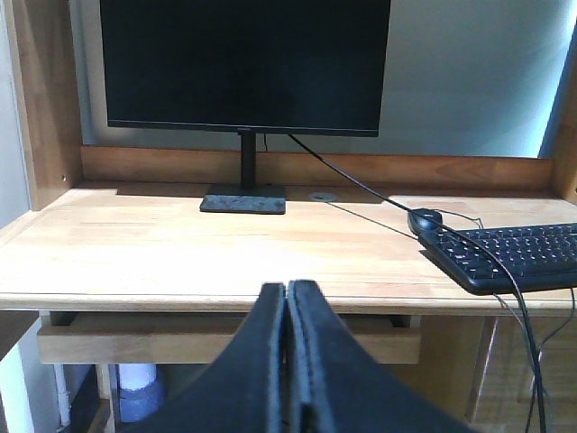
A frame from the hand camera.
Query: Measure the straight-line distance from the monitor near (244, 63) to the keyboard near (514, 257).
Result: 58.4 cm
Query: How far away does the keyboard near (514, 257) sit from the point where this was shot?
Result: 69.3 cm
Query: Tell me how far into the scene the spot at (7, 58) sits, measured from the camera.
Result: 77.5 cm
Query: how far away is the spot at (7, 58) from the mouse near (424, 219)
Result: 79.3 cm
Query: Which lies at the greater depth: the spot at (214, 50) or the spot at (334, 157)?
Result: the spot at (334, 157)
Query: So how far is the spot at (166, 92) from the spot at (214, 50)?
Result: 12.4 cm
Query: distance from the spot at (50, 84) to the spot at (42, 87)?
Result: 2.9 cm
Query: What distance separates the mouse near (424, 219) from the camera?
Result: 83.5 cm
